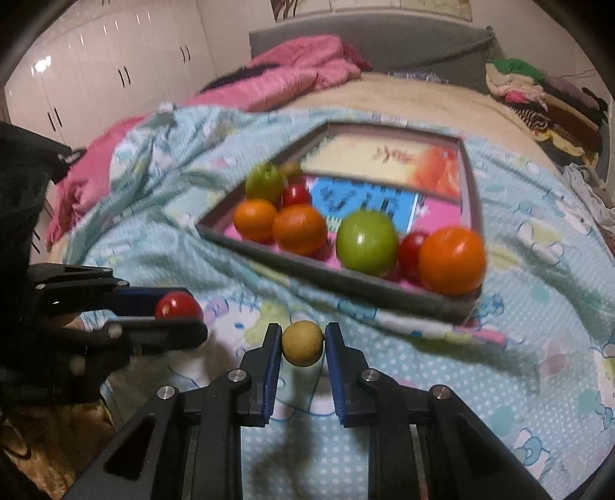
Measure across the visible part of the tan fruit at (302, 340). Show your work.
Real size ≈ 2.3 cm
Opposite edges: (302, 320), (302, 367)
Size in the image = 367 - 320 = 47 px
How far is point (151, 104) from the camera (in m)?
1.453
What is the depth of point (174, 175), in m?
0.326
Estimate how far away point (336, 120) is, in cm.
33.5
